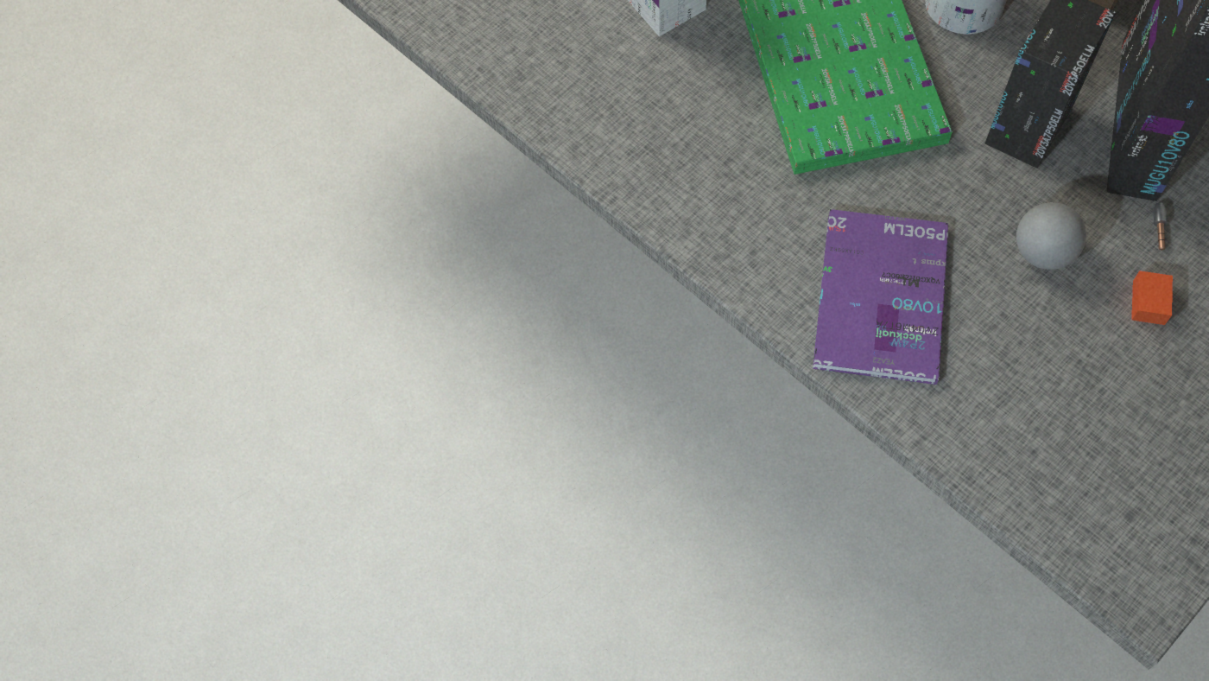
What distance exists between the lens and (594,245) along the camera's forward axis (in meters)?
2.201

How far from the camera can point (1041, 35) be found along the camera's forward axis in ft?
4.433

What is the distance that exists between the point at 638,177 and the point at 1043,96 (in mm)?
415

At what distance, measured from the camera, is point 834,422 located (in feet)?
6.756

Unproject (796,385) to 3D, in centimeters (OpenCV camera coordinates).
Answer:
(28.5, 6.7, 208.6)

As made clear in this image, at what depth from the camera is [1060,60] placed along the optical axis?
133.8 cm

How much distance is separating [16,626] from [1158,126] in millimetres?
1609

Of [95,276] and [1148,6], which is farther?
[95,276]

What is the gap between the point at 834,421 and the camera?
2.060 metres

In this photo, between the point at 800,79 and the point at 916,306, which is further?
the point at 800,79

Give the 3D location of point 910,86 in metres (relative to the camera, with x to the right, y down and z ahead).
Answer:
(0.326, -0.270, 1.496)

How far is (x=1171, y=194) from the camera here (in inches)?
57.31

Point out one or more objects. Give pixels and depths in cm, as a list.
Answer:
- box (1047, 78): 135.4 cm
- plug (1160, 223): 143.1 cm

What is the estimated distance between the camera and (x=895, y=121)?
4.848ft

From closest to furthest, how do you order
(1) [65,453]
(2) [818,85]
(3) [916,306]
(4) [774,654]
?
(3) [916,306] < (2) [818,85] < (4) [774,654] < (1) [65,453]

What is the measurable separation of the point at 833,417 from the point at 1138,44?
0.773m

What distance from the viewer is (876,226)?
143.7 centimetres

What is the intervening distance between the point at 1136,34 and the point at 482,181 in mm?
1091
